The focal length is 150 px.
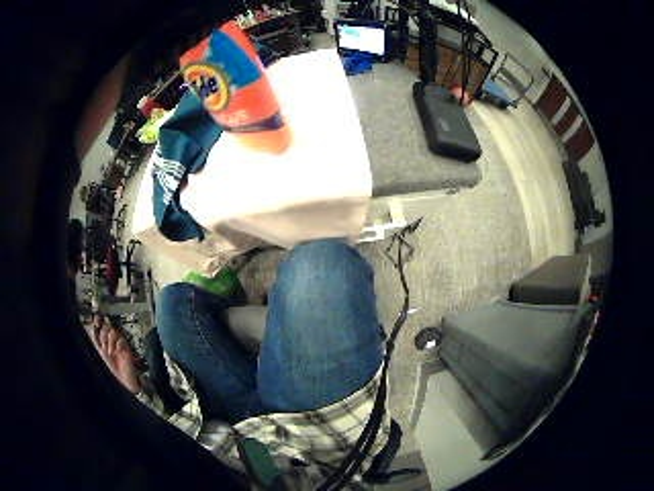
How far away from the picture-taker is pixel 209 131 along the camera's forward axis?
0.618 ft

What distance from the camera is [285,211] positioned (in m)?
0.17

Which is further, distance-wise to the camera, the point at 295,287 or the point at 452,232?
the point at 452,232

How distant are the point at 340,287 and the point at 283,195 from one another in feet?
0.40

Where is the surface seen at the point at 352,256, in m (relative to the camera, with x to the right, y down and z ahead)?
(0.028, 0.028, 0.210)

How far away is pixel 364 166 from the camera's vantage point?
0.499ft

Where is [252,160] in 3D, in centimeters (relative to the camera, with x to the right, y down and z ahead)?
(-10.1, -9.7, 17.0)

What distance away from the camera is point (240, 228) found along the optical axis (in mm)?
206

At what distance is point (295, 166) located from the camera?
16.1cm

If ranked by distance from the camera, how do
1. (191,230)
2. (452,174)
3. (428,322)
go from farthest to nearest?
(428,322), (191,230), (452,174)

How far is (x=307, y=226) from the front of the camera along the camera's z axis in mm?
209

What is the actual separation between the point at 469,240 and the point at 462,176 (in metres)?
0.69

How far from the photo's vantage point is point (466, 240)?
1.931 feet

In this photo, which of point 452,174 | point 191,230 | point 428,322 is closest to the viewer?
point 452,174

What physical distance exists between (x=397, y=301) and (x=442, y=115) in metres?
0.70

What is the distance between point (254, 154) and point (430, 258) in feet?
2.41

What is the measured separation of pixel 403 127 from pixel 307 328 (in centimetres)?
26.6

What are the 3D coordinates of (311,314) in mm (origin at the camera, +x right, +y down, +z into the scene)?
(-22, 86, 159)

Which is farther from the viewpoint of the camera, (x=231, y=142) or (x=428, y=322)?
(x=428, y=322)

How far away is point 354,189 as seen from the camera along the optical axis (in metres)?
0.16

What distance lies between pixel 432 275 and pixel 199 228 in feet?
2.63

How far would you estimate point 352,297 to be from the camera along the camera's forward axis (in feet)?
0.57

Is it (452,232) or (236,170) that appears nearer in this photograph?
(236,170)
